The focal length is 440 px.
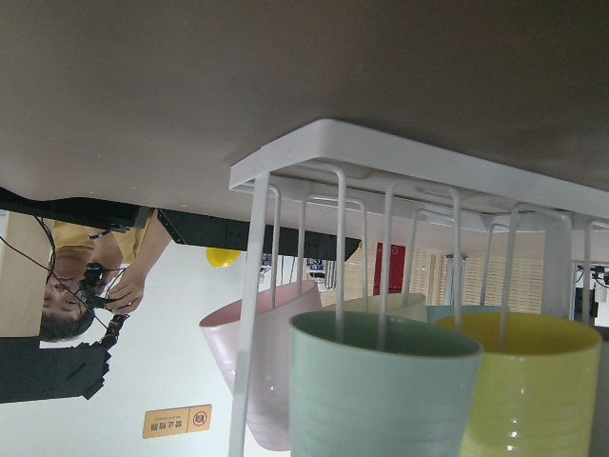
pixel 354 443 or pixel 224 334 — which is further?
pixel 224 334

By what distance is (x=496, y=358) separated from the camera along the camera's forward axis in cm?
18.1

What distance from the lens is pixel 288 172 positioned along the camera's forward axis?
0.908 feet

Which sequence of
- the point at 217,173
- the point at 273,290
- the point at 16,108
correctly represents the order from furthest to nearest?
the point at 217,173, the point at 273,290, the point at 16,108

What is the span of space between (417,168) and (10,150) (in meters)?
0.272

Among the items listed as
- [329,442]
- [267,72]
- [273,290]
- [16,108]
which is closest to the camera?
[267,72]

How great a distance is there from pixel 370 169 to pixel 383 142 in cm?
7.2

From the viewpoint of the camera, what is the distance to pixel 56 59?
5.38 inches

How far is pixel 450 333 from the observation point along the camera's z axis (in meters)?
0.189

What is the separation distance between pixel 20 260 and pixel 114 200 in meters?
0.635

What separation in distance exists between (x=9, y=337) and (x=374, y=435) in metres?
1.125

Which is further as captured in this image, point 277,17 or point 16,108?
point 16,108

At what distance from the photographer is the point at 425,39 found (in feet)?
0.339

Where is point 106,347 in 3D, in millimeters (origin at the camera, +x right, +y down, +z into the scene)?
(-535, 312, 1190)

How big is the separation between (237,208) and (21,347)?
834 mm

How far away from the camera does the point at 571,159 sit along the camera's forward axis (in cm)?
18.6

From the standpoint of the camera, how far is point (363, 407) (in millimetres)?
146

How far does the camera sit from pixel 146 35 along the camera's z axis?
0.115 meters

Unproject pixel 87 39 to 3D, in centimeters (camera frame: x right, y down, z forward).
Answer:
(-5.9, -5.2, 12.0)

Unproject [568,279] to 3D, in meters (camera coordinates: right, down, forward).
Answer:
(0.182, 0.033, 0.305)

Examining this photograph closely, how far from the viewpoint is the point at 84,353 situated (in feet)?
3.638

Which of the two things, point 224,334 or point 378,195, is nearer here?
point 224,334

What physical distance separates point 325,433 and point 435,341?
6.7 centimetres
